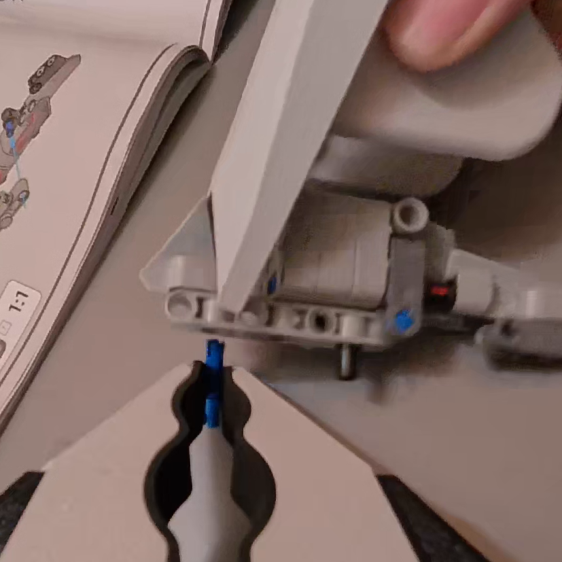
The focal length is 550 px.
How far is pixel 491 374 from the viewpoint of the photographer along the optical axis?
14.3 centimetres

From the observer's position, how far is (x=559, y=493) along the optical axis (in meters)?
0.126

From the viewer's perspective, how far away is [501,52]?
0.412 ft

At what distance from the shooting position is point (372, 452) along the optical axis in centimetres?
13.8

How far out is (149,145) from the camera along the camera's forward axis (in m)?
0.200

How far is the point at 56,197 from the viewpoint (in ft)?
0.636

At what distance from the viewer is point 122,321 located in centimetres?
17.5
